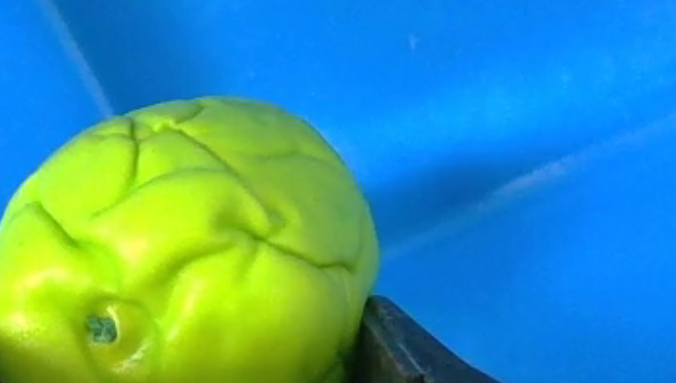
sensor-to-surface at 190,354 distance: 0.11 metres
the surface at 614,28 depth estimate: 0.24 metres
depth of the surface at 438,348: 0.11 metres
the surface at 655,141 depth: 0.24 metres
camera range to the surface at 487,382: 0.10 metres
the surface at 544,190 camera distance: 0.25 metres
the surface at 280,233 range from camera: 0.12 metres
